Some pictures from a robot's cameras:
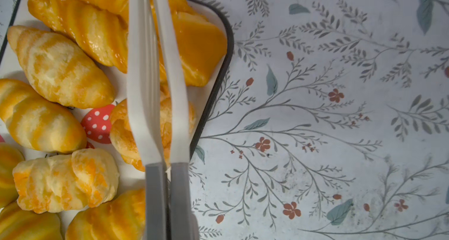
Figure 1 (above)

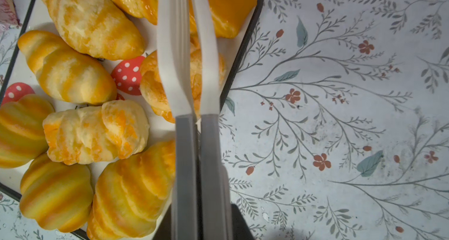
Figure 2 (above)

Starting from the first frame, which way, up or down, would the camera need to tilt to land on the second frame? down
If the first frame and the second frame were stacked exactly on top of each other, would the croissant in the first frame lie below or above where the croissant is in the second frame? below
